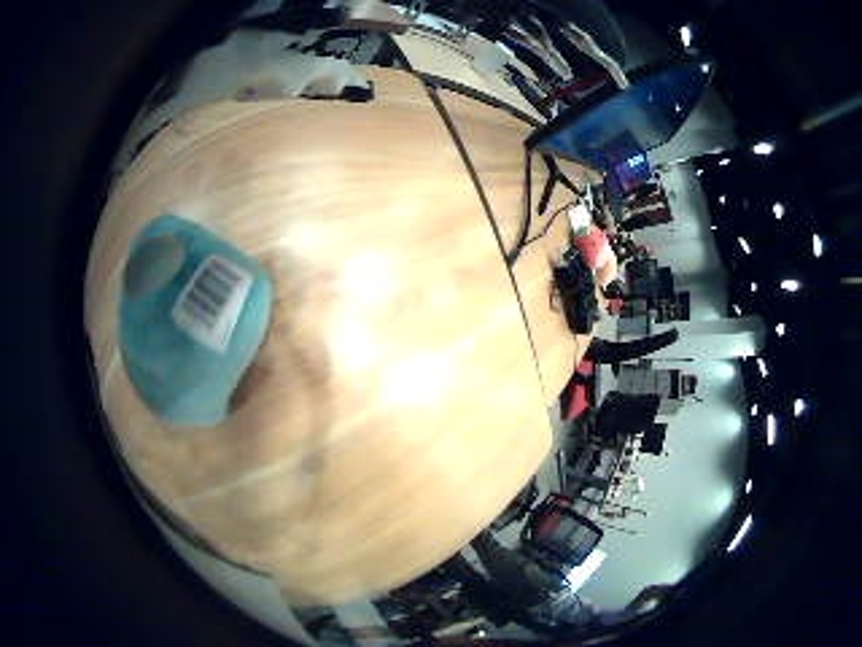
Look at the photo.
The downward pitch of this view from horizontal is 61 deg.
